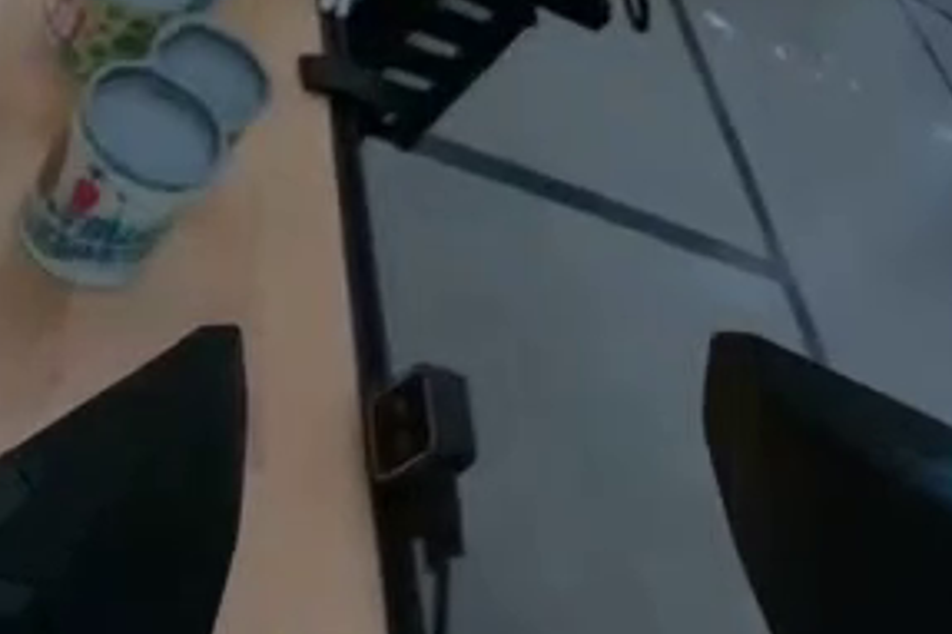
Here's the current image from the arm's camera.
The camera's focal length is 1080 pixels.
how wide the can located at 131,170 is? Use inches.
2.2

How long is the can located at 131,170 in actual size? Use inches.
3.9

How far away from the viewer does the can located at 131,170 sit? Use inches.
17.0

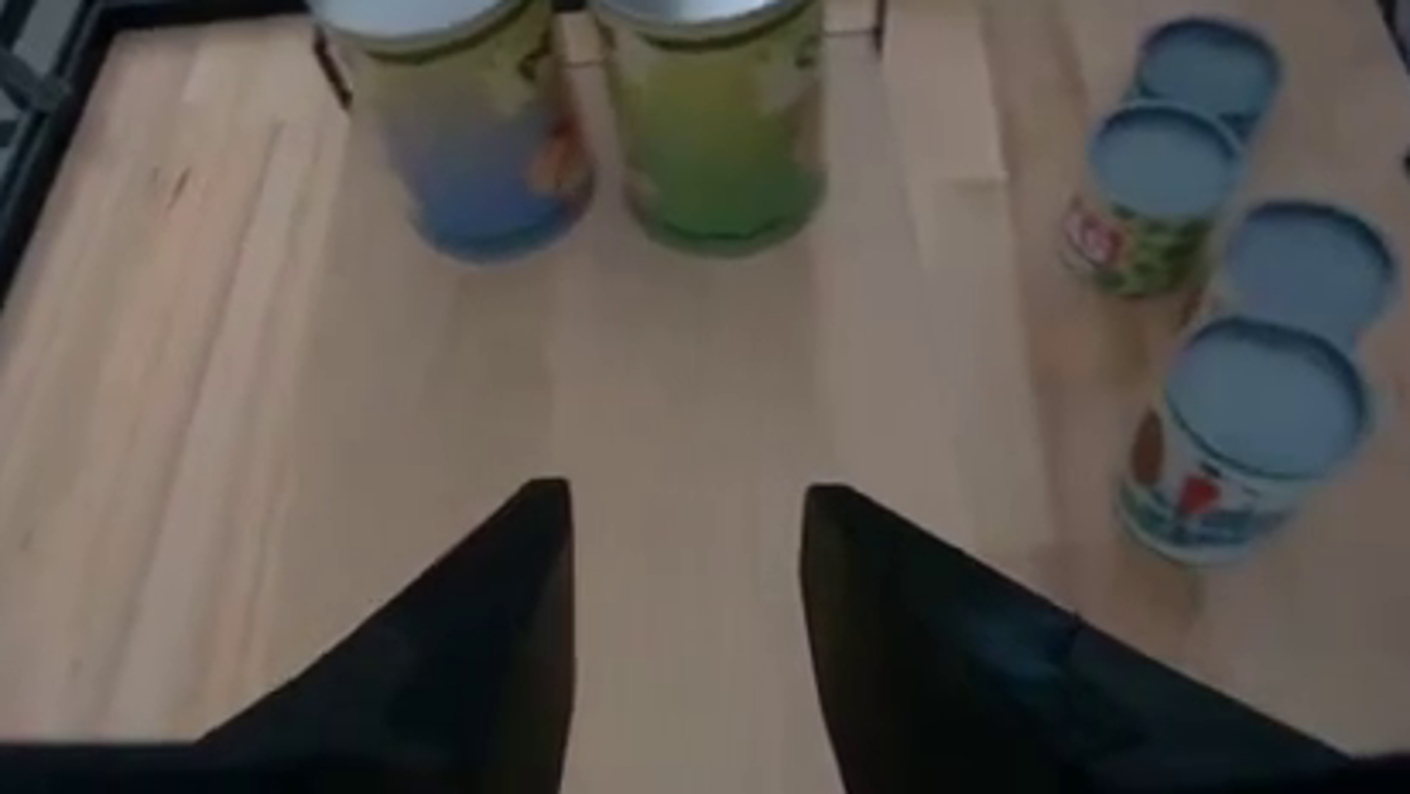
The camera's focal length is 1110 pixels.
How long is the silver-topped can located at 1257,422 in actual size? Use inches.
3.7

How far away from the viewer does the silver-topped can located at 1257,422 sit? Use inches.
14.6

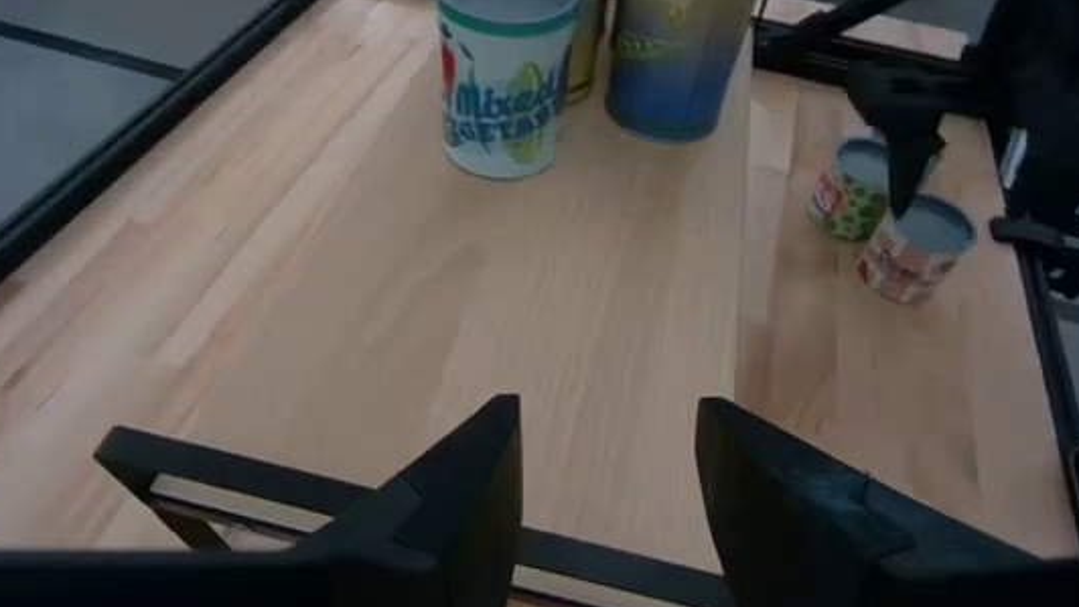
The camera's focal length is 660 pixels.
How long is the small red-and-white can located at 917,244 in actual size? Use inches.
3.3

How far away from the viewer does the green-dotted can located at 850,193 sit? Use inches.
20.3

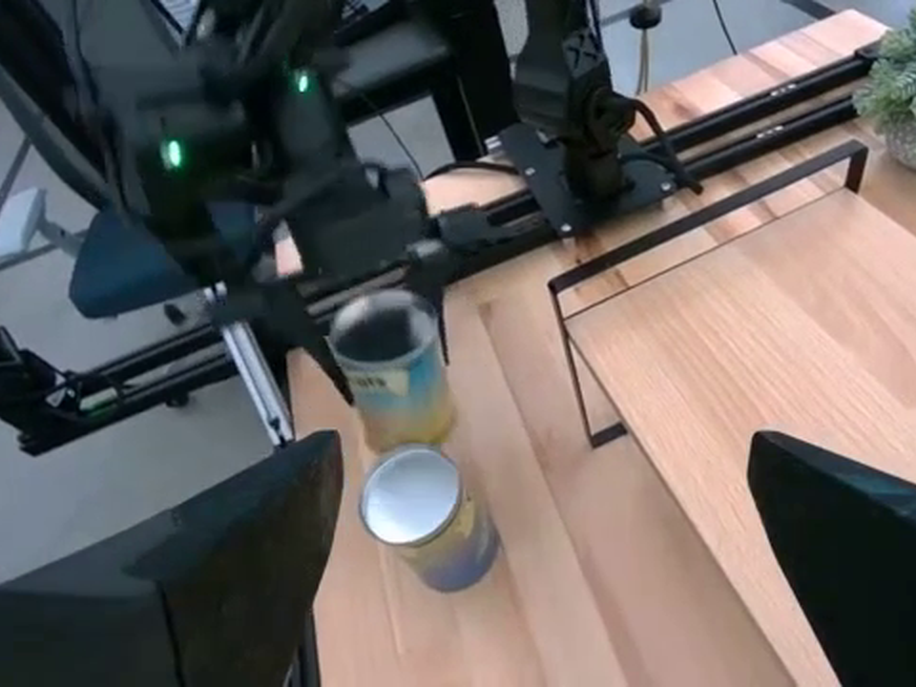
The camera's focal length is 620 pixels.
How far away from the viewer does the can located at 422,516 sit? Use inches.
14.7

